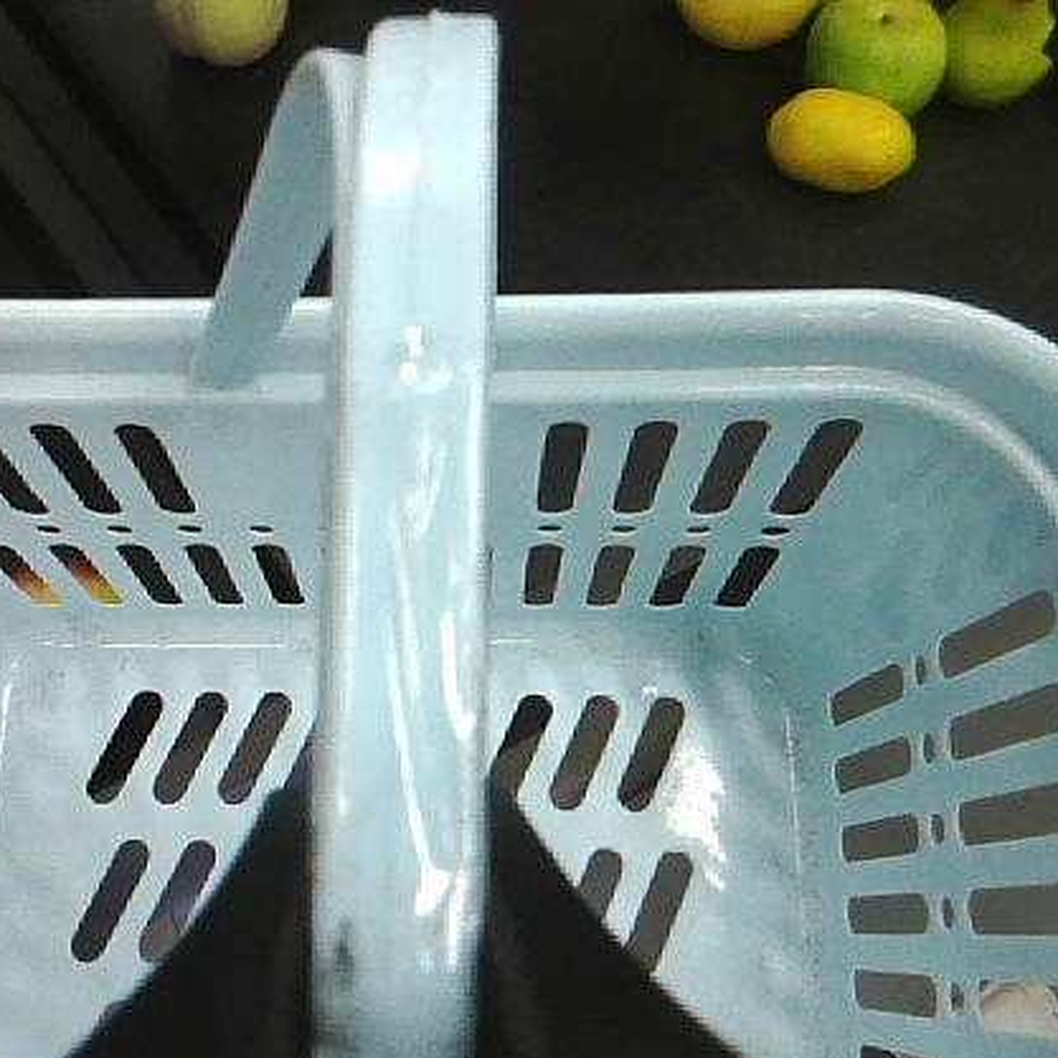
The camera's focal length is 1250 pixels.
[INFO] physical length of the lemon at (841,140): 0.080 m.
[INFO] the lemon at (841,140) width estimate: 0.055 m.
